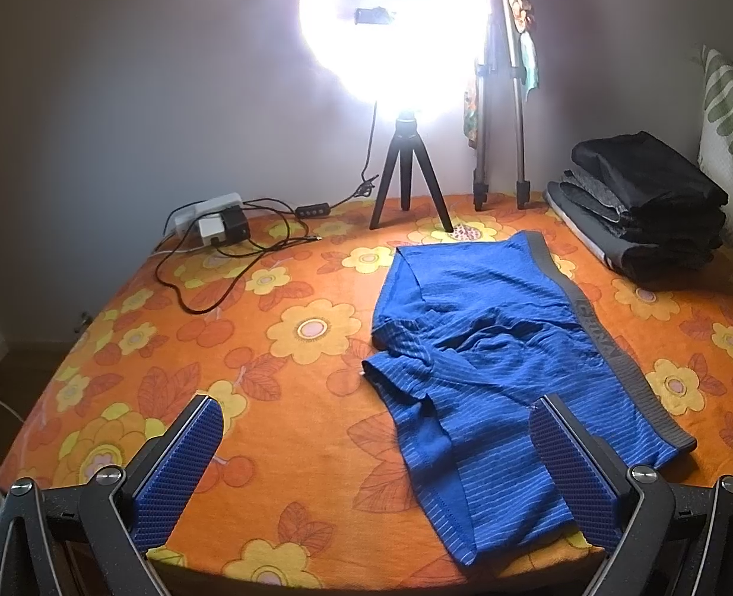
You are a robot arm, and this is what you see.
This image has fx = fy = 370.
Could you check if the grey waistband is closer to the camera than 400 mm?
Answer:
Yes.
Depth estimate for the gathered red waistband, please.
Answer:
I can't find the gathered red waistband in this picture.
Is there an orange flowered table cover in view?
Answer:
Yes.
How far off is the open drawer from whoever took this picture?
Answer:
I can't tell, because I don't see any open drawer.
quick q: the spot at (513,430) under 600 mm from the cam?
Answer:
Yes.
